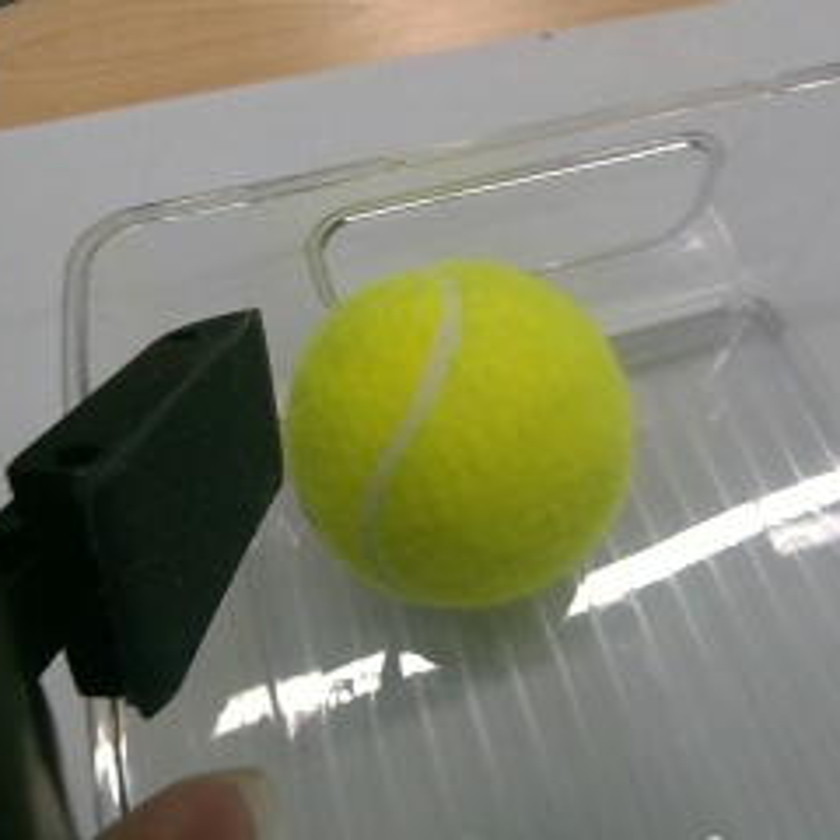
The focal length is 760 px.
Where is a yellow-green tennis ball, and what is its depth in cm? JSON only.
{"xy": [456, 428], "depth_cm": 12.5}
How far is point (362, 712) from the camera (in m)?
0.162
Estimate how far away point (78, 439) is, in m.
0.070
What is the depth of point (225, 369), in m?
0.088
